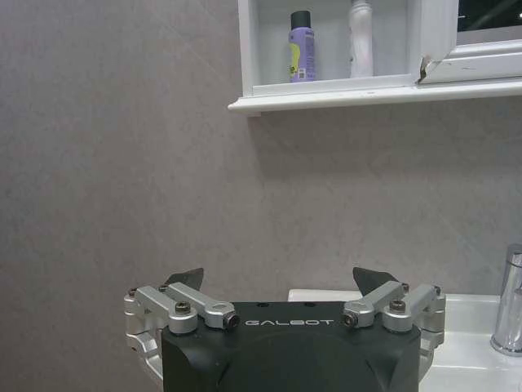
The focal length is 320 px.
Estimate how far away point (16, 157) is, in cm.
77.6
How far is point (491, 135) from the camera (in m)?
0.576
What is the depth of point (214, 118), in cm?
66.7
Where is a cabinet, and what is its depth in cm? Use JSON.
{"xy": [327, 96], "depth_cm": 49.9}
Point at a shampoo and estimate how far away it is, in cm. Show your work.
Location: (301, 46)
Edges: (290, 46), (314, 46)
Apparent size = 314 - 290 = 24 px
Actual size ~ 4.2 cm
Distance from the camera = focal length * actual size / apparent size = 320 * 4.2 / 24 = 56.0 cm
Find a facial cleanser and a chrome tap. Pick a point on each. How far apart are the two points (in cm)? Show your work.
Facial cleanser: pixel (361, 40), depth ~ 53.2 cm
Chrome tap: pixel (510, 301), depth ~ 54.2 cm
Offset across the image ~ 50.7 cm
Depth offset = 54.2 - 53.2 = 1.0 cm
Straight-line distance = sqrt(offset across the image**2 + depth offset**2) = sqrt(50.7**2 + 1.0**2) = 50.7 cm
